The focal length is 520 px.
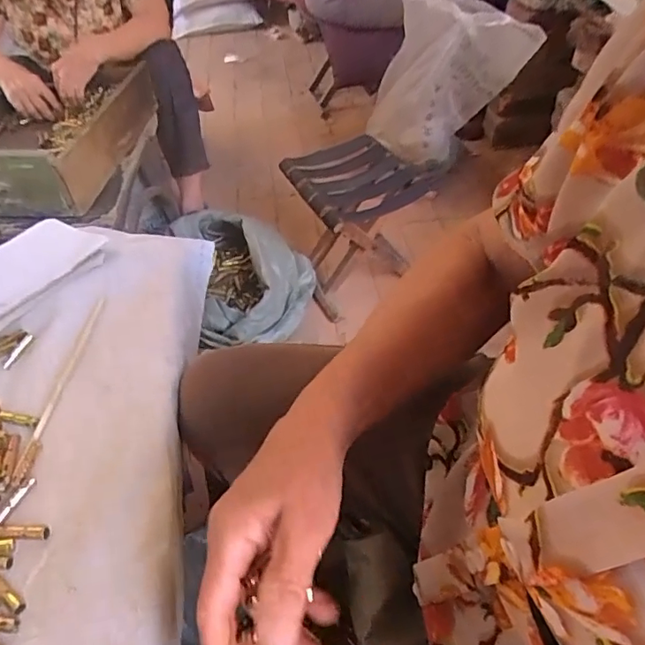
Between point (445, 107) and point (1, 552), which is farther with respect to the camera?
point (445, 107)

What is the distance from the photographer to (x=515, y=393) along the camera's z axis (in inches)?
10.14

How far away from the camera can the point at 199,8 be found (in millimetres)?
2478

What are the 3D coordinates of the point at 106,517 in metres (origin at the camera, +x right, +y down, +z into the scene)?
(-0.157, 0.141, 0.367)

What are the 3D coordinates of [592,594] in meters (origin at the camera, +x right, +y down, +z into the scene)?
(0.099, 0.100, 0.195)

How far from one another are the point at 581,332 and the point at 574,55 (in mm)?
1486

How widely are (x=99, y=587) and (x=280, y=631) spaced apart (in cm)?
15.9

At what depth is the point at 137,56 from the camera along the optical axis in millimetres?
1208

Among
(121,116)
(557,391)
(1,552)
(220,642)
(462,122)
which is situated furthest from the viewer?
(462,122)

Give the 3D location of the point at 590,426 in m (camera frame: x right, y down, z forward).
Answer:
(0.107, 0.042, 0.215)

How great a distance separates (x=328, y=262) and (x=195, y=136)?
0.483 meters

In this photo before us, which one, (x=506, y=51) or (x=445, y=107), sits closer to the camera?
(x=506, y=51)

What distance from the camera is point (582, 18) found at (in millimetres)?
1333

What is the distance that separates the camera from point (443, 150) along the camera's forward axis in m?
1.528

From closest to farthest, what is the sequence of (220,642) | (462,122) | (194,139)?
(220,642) → (194,139) → (462,122)

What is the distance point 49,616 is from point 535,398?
1.086 ft

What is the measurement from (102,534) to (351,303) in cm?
97.1

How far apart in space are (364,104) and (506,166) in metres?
0.680

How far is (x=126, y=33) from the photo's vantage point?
45.95 inches

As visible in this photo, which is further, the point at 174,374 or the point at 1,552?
the point at 174,374

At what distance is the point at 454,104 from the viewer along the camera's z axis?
142.4 cm

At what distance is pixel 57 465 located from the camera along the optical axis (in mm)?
398

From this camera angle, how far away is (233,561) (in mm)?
270
